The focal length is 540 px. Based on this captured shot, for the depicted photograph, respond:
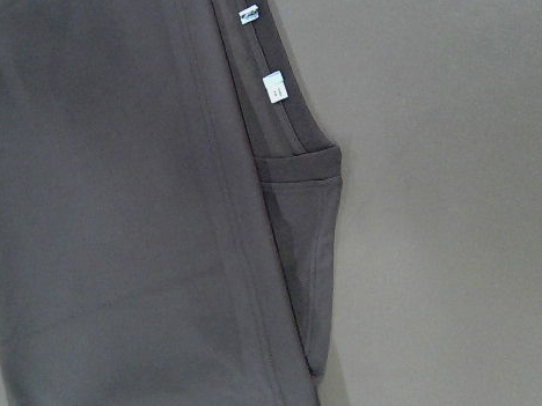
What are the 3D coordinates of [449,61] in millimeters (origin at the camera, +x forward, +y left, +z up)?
(315, -104, 82)

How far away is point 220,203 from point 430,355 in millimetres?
167

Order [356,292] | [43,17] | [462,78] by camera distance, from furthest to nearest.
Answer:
[43,17], [356,292], [462,78]

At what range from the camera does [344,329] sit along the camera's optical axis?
351mm

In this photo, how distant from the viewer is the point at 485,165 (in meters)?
0.312

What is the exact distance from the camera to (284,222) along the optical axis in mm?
362

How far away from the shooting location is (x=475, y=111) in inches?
12.29

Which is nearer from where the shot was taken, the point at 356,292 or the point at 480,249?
the point at 480,249

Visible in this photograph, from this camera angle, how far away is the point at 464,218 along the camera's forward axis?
318 mm

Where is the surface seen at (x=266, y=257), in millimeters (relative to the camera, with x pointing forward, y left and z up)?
(368, 3, -37)

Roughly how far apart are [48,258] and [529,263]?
366 millimetres

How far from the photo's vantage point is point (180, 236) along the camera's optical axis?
0.396 m

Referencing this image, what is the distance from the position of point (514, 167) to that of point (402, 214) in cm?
6.7

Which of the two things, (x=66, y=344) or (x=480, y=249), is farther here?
(x=66, y=344)

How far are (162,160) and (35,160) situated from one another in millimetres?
135

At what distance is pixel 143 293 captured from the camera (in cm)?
41.4

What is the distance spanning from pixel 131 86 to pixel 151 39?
39 millimetres

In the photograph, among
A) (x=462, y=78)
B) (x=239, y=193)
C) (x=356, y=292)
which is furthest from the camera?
(x=239, y=193)

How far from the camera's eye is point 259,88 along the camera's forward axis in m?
0.363

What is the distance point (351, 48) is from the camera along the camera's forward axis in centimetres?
33.7

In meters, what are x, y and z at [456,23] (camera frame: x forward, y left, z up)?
(0.312, -0.107, 0.104)

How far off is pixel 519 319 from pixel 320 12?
0.219 meters
